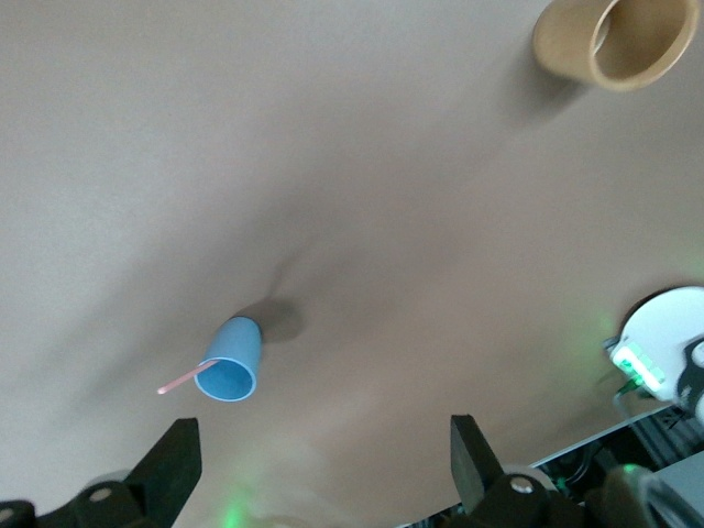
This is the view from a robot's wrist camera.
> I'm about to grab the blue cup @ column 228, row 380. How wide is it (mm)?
The estimated width of the blue cup @ column 228, row 380 is 69 millimeters.
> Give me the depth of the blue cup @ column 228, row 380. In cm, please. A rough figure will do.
Along the camera's viewing axis, the blue cup @ column 228, row 380 is 60 centimeters out.
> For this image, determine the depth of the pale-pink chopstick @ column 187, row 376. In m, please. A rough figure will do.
The pale-pink chopstick @ column 187, row 376 lies at roughly 0.50 meters from the camera.
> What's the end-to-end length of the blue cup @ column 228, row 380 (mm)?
The longest visible dimension of the blue cup @ column 228, row 380 is 116 millimeters.
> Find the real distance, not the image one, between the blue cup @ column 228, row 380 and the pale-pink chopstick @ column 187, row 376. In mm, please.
The estimated distance from the pale-pink chopstick @ column 187, row 376 to the blue cup @ column 228, row 380 is 102 millimeters.
